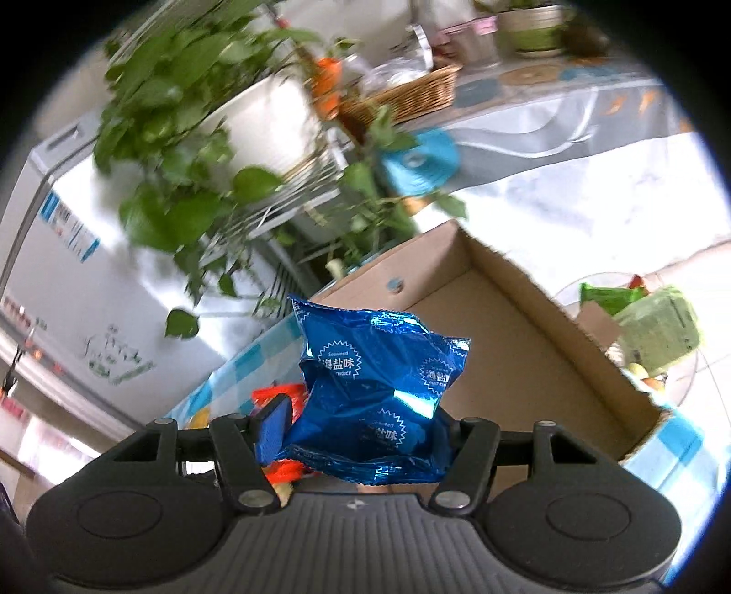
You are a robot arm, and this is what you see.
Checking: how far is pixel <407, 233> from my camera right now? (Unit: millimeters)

456 mm.

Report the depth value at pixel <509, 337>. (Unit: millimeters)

296 mm.

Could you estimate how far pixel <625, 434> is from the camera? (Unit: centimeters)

18.3 cm.

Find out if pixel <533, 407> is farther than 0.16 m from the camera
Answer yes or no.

Yes.

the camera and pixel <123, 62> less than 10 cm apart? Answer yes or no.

No.

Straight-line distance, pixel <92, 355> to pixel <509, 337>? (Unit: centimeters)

74.2 cm.

